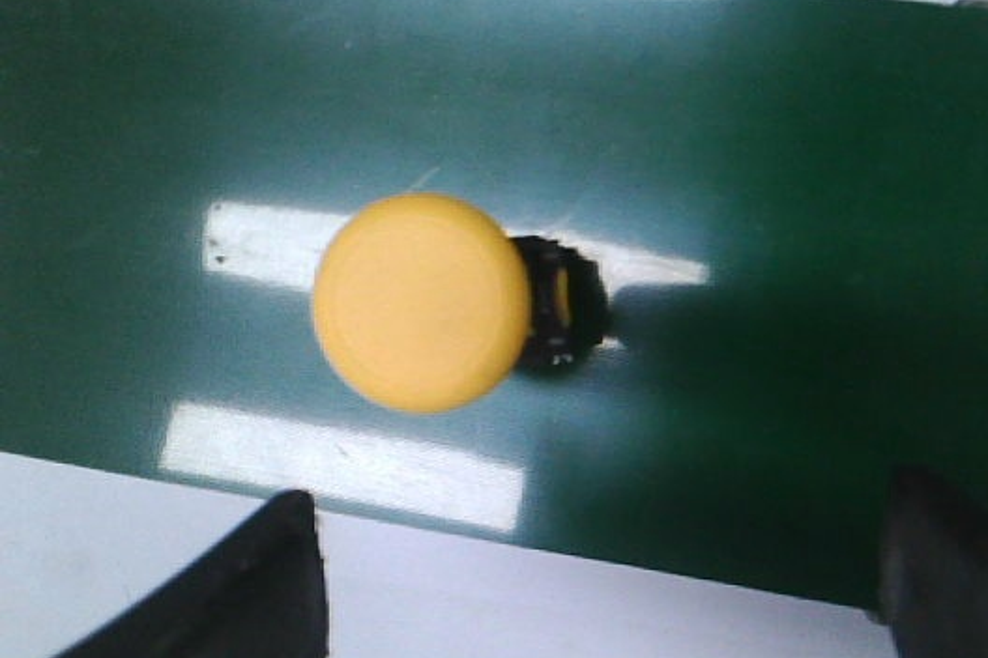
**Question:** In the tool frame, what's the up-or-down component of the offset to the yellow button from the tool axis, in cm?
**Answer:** 2.3 centimetres up

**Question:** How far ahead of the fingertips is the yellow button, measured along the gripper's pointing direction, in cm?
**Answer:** 2.8 centimetres

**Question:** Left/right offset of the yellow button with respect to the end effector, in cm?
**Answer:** 2.9 centimetres to the left

